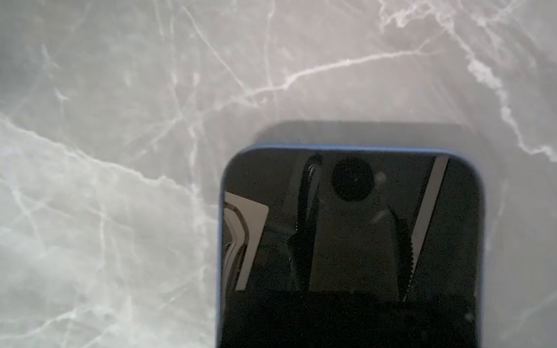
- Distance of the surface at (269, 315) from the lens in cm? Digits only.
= 8.9
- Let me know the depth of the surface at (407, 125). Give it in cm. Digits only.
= 9.2
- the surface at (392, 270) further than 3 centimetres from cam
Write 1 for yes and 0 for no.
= 1
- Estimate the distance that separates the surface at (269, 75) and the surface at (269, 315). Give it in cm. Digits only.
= 6.3
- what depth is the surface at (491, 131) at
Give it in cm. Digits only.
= 8.8
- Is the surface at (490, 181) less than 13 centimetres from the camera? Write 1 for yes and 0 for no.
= 1
